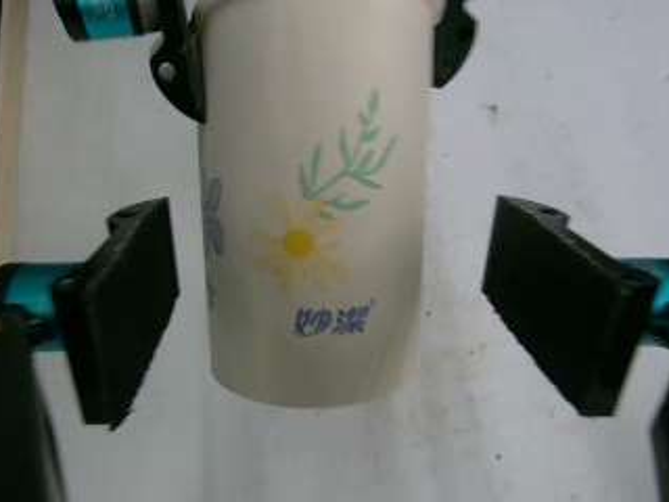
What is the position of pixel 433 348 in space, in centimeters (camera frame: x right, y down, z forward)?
(4.6, 4.5, 21.7)

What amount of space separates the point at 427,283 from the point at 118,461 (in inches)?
6.14

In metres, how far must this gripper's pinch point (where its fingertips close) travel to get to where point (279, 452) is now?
0.105

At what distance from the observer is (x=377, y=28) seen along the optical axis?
0.077 meters

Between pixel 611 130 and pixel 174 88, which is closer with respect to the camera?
pixel 174 88

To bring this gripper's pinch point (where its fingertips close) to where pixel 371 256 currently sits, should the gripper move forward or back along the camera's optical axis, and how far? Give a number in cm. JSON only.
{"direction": "back", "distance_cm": 3.1}

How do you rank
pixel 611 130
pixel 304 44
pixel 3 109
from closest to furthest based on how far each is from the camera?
pixel 304 44 → pixel 3 109 → pixel 611 130

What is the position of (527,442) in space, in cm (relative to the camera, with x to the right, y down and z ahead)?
(8.7, 8.7, 21.4)

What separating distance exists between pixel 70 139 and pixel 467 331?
21.1 cm

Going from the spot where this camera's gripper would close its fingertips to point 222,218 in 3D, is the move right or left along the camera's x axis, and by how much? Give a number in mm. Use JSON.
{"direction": "left", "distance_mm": 19}

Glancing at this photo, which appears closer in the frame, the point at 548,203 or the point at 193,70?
the point at 193,70

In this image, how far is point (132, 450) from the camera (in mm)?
168

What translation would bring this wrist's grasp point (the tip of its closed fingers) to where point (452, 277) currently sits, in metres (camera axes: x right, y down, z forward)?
(0.060, 0.007, 0.121)

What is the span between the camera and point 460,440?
20.5 centimetres

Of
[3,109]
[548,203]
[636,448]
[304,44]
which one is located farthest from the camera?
[548,203]

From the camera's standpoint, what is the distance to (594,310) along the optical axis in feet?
0.243

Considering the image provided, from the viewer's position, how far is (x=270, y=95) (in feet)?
0.263

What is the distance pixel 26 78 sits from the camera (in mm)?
209

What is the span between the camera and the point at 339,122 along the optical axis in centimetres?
7.4

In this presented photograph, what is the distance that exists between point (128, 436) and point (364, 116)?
157 millimetres

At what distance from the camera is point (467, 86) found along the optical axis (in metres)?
0.286

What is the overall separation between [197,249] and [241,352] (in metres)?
0.127

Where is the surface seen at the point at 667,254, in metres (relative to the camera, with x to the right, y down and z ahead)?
(0.192, 0.002, 0.280)

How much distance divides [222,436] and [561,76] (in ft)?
0.993

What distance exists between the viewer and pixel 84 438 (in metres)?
0.164

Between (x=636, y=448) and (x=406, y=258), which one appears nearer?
(x=406, y=258)
